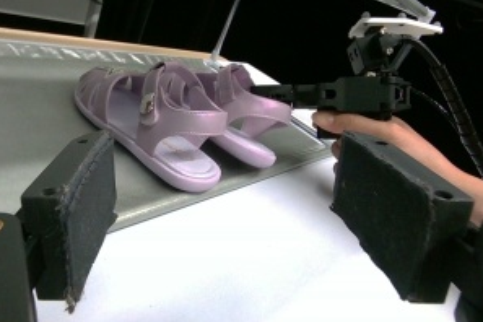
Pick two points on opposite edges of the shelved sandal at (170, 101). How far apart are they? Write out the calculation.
True size ≈ 8.4 cm
Opposite edges: (131, 151), (193, 74)
Size in the image = √((193 - 131)² + (151 - 74)²) = 99 px
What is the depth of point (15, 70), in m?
0.338
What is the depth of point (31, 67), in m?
0.356
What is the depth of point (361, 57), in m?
0.323
